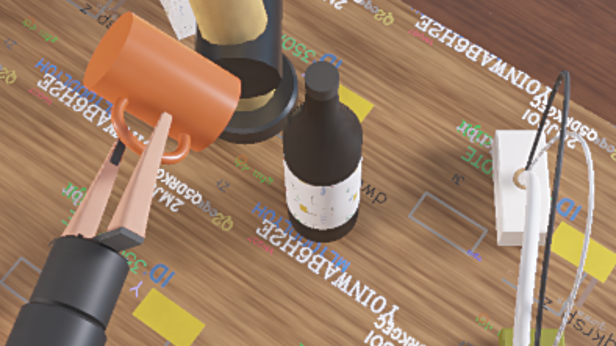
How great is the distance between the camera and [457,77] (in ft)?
4.654

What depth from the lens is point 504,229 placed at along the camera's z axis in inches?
51.09

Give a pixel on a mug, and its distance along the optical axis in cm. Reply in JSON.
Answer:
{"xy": [161, 86], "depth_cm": 101.4}

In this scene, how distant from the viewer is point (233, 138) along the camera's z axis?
1.373m

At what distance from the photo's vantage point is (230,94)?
3.425ft

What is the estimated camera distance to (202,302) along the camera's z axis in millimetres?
1316

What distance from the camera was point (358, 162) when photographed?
1.206 m
